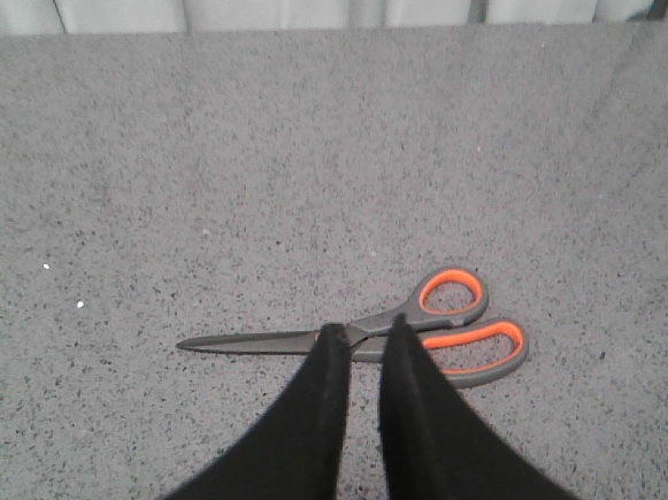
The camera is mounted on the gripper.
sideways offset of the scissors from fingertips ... Right: 0.3 centimeters
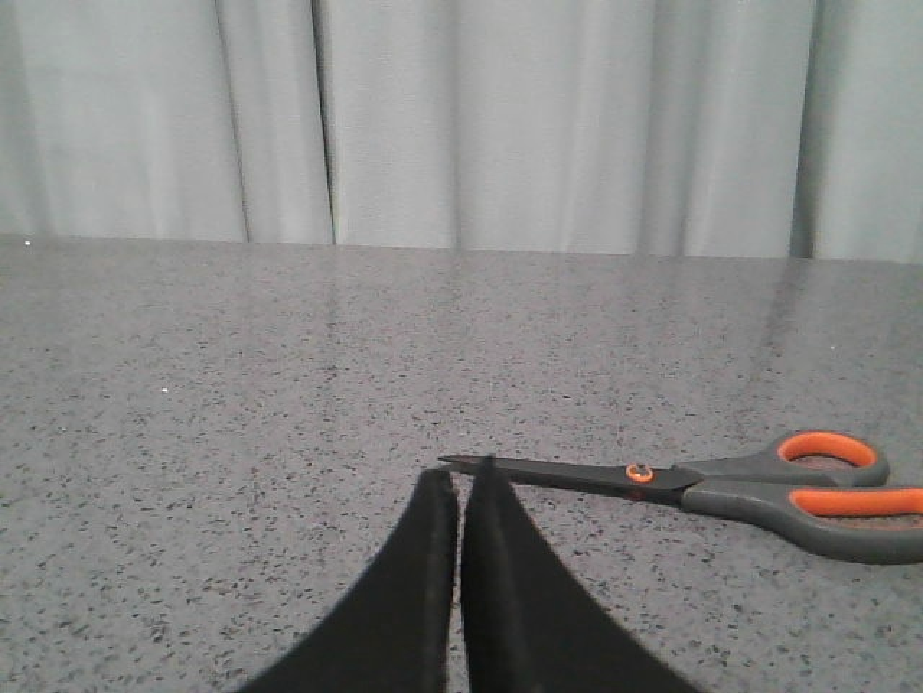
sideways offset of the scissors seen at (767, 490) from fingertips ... Right: 12.0 centimeters
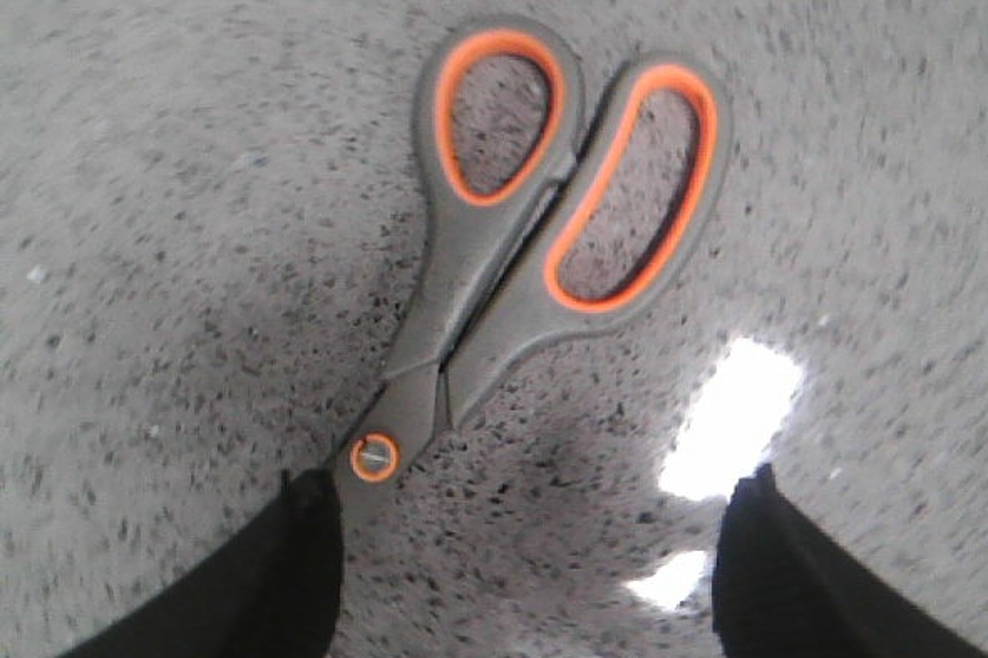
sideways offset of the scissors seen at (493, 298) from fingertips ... Left: 0.9 centimeters
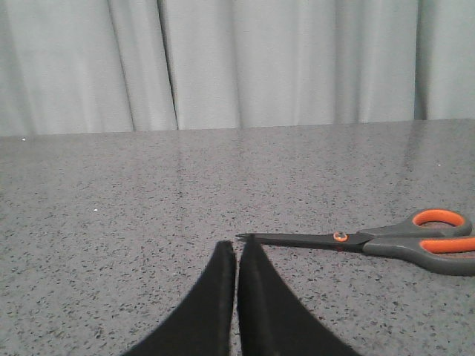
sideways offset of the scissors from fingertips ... Right: 13.4 centimeters
